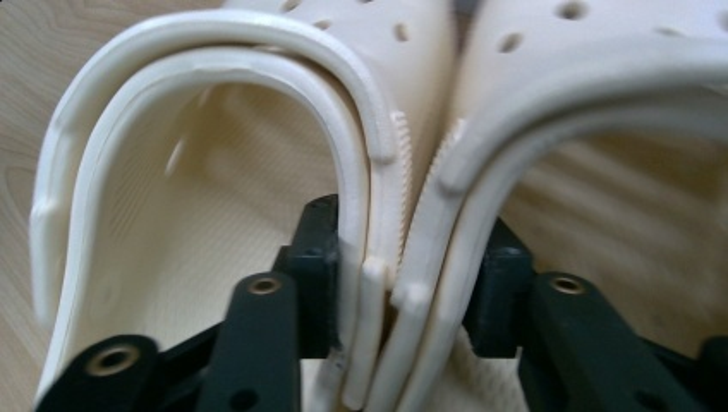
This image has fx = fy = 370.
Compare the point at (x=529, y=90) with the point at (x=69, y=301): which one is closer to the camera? point at (x=529, y=90)
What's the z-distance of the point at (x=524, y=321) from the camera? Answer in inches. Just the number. 3
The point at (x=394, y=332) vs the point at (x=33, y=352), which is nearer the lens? point at (x=394, y=332)
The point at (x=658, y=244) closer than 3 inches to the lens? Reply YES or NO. NO
